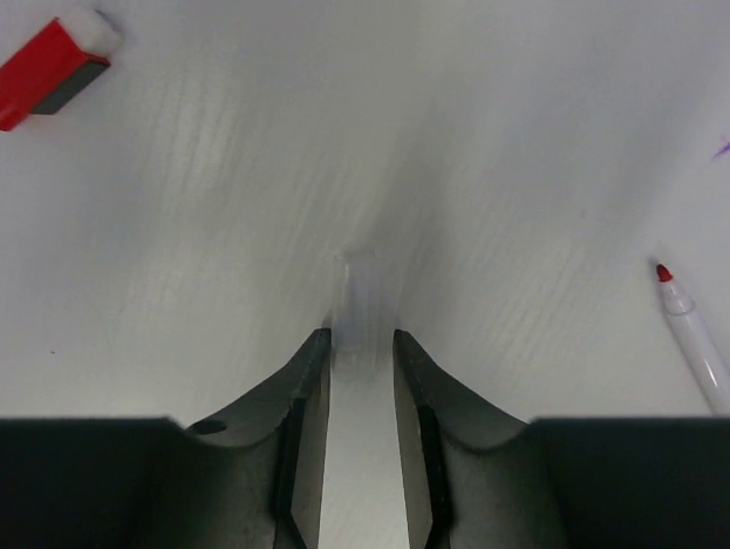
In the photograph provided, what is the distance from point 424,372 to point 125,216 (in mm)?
100

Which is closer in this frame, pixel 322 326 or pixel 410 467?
pixel 410 467

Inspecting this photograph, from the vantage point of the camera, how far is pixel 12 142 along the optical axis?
0.429ft

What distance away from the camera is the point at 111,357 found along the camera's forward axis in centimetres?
15.2

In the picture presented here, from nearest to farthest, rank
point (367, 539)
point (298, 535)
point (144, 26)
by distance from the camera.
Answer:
point (298, 535) < point (144, 26) < point (367, 539)

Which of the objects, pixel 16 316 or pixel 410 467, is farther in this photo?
pixel 16 316

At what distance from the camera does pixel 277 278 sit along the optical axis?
0.14 m

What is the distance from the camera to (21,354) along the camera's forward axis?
0.15 m

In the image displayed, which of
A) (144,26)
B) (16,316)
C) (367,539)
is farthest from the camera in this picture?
(367,539)

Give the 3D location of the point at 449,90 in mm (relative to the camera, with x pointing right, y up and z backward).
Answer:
(23, 51, -128)

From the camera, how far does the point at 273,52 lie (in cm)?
12.5

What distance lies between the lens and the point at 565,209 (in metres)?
0.14

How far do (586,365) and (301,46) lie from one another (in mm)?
135

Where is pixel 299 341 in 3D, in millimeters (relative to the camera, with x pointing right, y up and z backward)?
(-22, -22, -151)

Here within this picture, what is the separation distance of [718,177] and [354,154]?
4.31 inches

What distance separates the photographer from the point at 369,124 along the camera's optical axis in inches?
5.14

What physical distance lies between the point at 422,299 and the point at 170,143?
8.8 cm

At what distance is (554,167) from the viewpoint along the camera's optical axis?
0.14 meters

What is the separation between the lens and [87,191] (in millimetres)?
135

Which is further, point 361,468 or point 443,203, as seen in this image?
point 361,468

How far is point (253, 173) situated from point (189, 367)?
69 millimetres

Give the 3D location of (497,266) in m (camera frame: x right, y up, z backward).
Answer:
(0.042, 0.002, -0.144)

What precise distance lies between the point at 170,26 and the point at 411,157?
0.07 m
